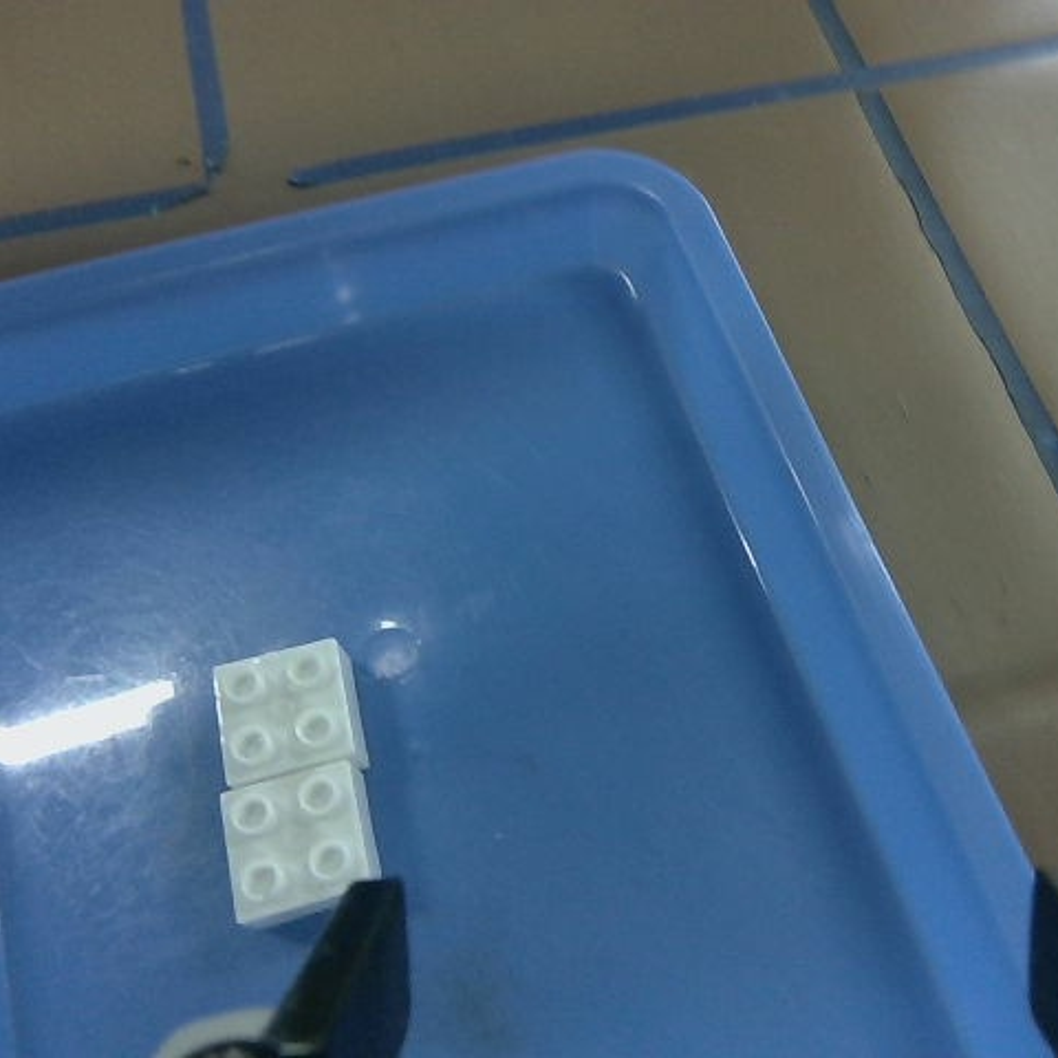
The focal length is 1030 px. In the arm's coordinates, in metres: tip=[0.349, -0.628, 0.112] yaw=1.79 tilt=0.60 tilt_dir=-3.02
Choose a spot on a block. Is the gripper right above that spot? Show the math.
Block: pixel (296, 827)
Where the gripper would land: (659, 965)
Gap right in the picture ≈ -0.090 m
Gap up in the picture ≈ 0.030 m
Picture right, in the arm's axes = (cos(yaw), sin(yaw)) = (cos(1.79), sin(1.79)) = (-0.217, 0.976)
Picture up, in the arm's axes = (-sin(yaw), cos(yaw)) = (-0.976, -0.217)
Move = gap right · picture right + gap up · picture up = -0.090 · (-0.217, 0.976) + 0.030 · (-0.976, -0.217) = (-0.010, -0.094) m
New position = tip + move = (0.349, -0.628) + (-0.010, -0.094) = (0.339, -0.722) m
Distance to move = √((-0.010)² + (-0.094)²) = 0.095 m
Lined up (within 0.02 m)? 0.095 ≥ 0.02, so no
